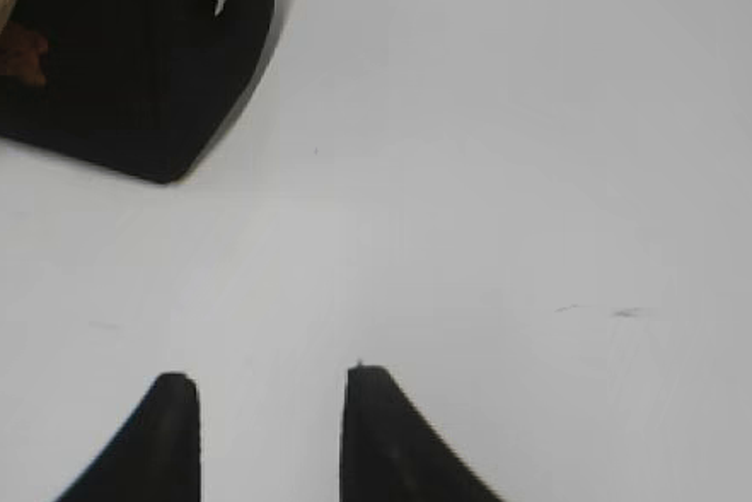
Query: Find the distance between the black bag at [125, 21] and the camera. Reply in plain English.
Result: Somewhere near 13.9 inches.
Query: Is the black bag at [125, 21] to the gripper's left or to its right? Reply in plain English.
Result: Left, I think.
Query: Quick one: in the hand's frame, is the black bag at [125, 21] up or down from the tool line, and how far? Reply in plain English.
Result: 0.8 inches up relative to the gripper axis.
